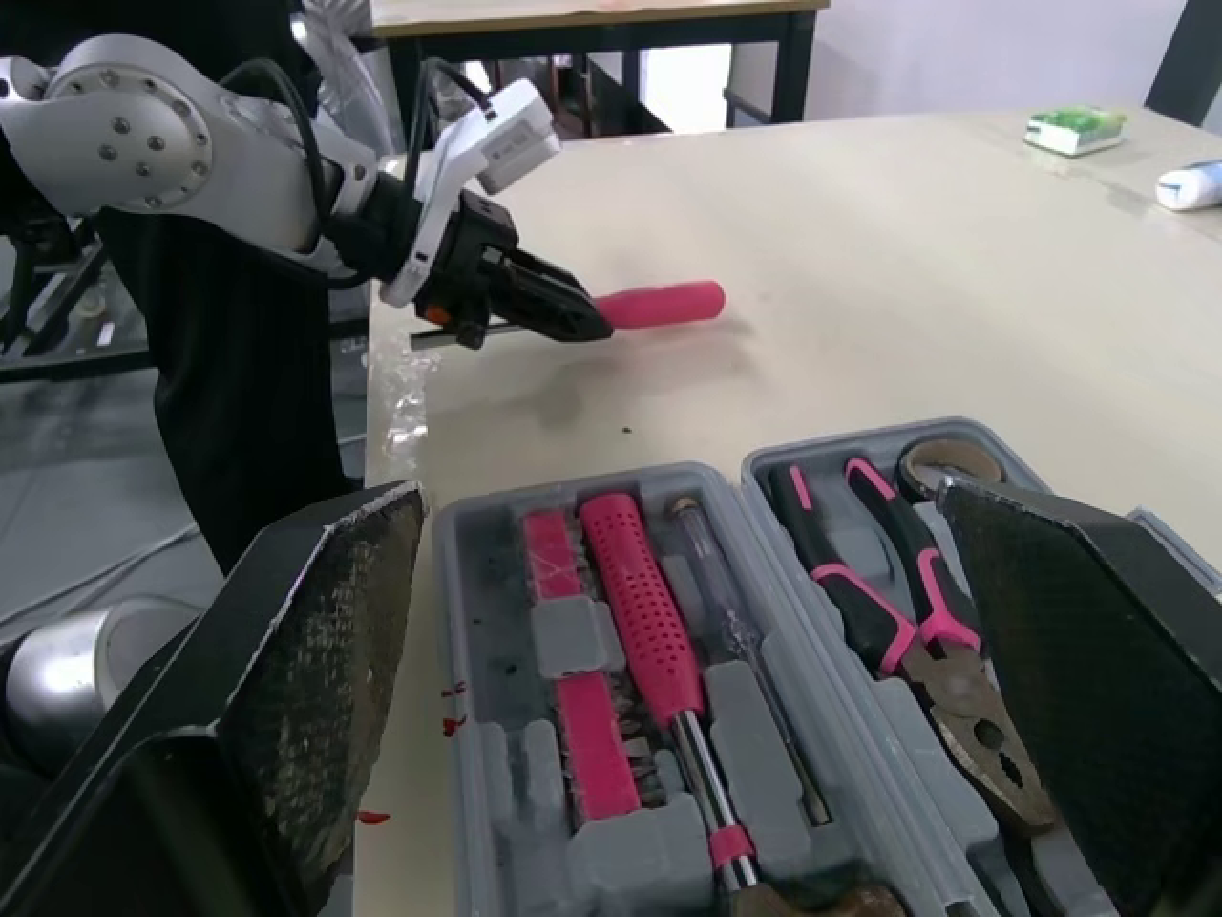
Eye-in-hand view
Operator: Given the tool case and the red handle @ column 659, row 654, return the one farther from the camera.
A) the tool case B) the red handle
Robot: B)
Operator: How wide do my fingers need to spread to hold the red handle @ column 659, row 654 (mm)?
Robot: 21 millimeters
